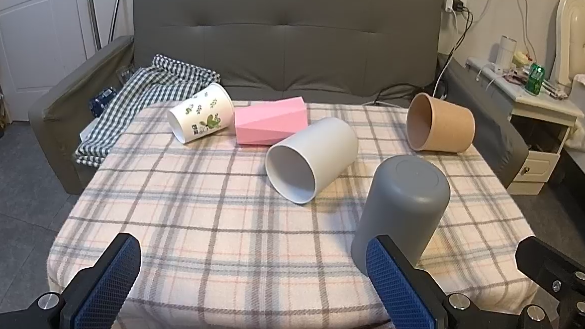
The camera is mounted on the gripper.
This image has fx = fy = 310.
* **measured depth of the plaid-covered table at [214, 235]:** 30 centimetres
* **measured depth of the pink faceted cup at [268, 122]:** 40 centimetres
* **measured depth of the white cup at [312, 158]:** 31 centimetres
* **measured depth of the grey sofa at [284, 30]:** 100 centimetres
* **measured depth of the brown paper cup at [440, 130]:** 37 centimetres
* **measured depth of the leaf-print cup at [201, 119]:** 42 centimetres
